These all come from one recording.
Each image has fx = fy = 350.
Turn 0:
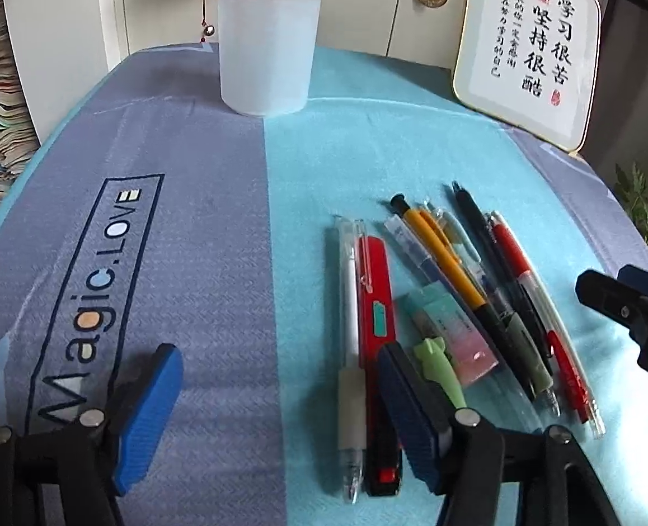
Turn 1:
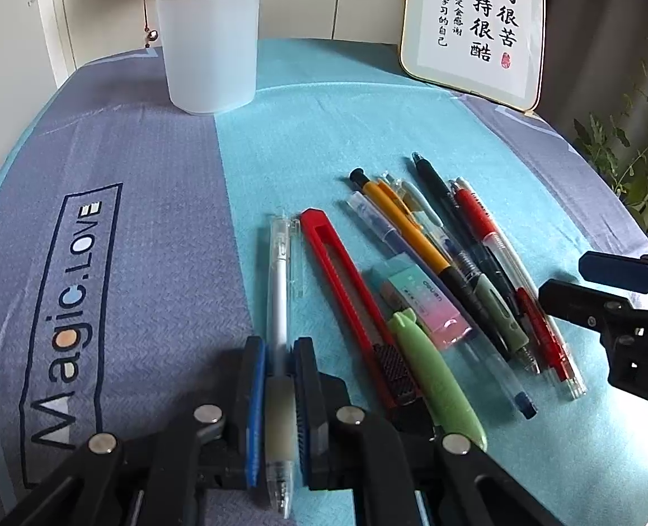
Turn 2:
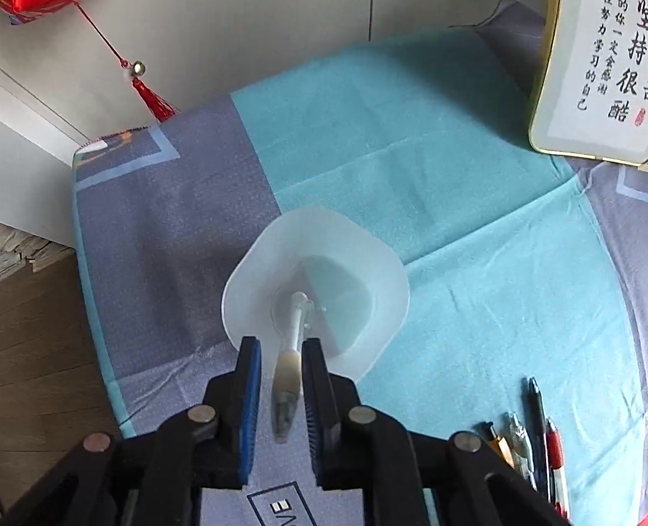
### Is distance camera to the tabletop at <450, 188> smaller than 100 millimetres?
No.

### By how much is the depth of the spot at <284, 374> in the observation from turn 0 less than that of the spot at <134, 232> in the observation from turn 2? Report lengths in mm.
116 millimetres.

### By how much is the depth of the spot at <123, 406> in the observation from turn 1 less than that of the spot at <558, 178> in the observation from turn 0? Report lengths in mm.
178 millimetres.

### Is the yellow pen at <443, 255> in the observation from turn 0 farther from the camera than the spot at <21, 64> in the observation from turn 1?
No.

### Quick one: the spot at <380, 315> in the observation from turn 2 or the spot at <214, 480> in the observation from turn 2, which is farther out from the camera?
The spot at <380, 315> in the observation from turn 2.

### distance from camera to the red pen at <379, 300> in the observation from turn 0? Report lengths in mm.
146 millimetres.

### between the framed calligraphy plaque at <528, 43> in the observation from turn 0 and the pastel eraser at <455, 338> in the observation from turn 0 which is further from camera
The framed calligraphy plaque.

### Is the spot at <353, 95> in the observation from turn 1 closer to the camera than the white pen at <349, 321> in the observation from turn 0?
No.

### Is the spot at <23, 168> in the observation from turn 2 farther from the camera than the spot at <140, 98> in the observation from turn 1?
Yes.

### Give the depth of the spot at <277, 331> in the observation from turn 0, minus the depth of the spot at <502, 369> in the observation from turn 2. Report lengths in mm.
-81 millimetres.

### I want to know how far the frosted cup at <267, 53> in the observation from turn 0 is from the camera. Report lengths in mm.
207 millimetres.

